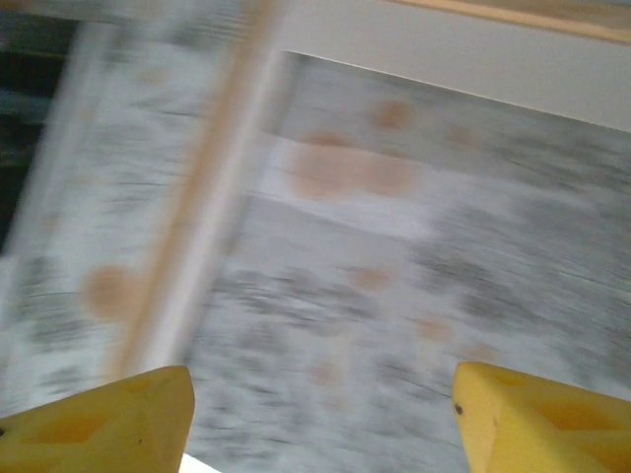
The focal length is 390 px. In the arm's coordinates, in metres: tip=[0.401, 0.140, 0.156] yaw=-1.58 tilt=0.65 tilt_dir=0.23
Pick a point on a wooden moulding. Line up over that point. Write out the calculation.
Wooden moulding: at (590, 19)
Spot straight below the gripper: (363, 339)
Gap right in the picture ≈ 0.143 m
Gap up in the picture ≈ 0.183 m
Picture right, in the arm's axes = (cos(yaw), sin(yaw)) = (cos(-1.58), sin(-1.58)) = (-0.009, -1.000)
Picture up, in the arm's axes = (-sin(yaw), cos(yaw)) = (1.000, -0.009)
Move = gap right × picture right + gap up × picture up = 0.143 × (-0.009, -1.000) + 0.183 × (1.000, -0.009) = (0.182, -0.145) m
New position = tip + move = (0.401, 0.140) + (0.182, -0.145) = (0.583, -0.005) m
Length of the move = √(0.182² + (-0.145)²) = 0.233 m
Already lined up (within 0.02 m)? 0.233 ≥ 0.02, so no
